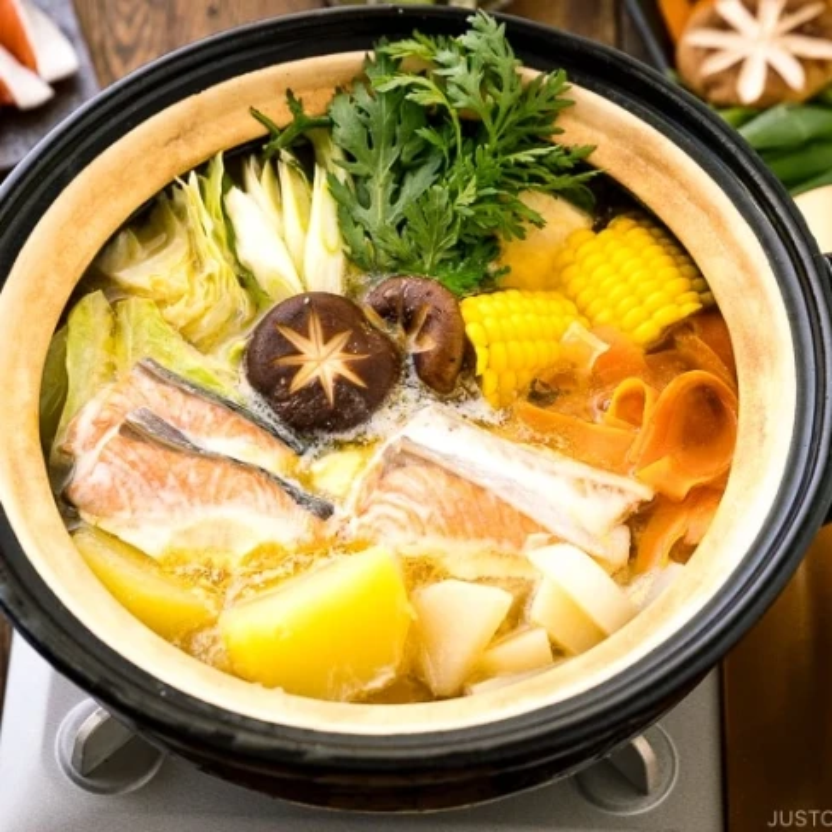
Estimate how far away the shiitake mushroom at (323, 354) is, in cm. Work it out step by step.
Edges: (268, 312), (371, 415)
Actual size ≈ 5.1 cm
Size in pixels = sqrt((371 - 268)^2 + (415 - 312)^2) = 146 px
Focal length ≈ 1920 px
Depth = focal length * actual size / size in pixels = 1920 * 5.1 / 146 = 67.1 cm
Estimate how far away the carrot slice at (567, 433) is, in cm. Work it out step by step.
Edges: (514, 413), (633, 442)
Actual size ≈ 4.3 cm
Size in pixels = sqrt((633 - 514)^2 + (442 - 413)^2) = 122 px
Depth = focal length * actual size / size in pixels = 1920 * 4.3 / 122 = 67.7 cm
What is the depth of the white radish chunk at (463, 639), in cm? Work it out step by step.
Edges: (453, 579), (453, 696)
Actual size ≈ 3.8 cm
Size in pixels = 696 - 579 = 117 px
Depth = focal length * actual size / size in pixels = 1920 * 3.8 / 117 = 62.4 cm
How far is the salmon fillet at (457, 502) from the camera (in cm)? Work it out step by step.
Edges: (361, 481), (523, 545)
Actual size ≈ 5.8 cm
Size in pixels = sqrt((523 - 361)^2 + (545 - 481)^2) = 174 px
Depth = focal length * actual size / size in pixels = 1920 * 5.8 / 174 = 64.0 cm
